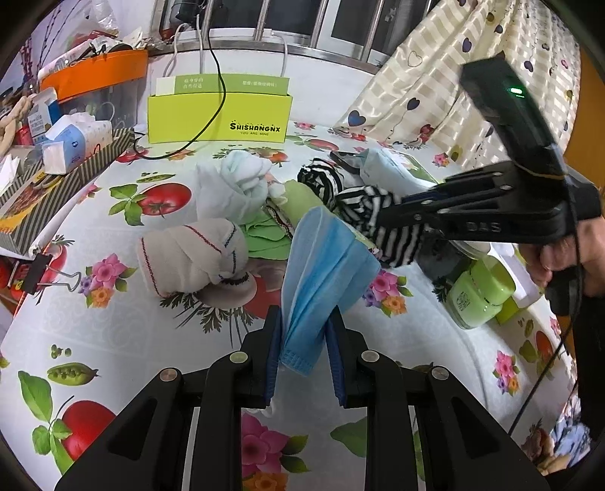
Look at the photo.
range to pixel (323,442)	10cm
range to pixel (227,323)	15cm
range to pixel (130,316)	13cm
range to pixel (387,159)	28cm
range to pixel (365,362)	7cm
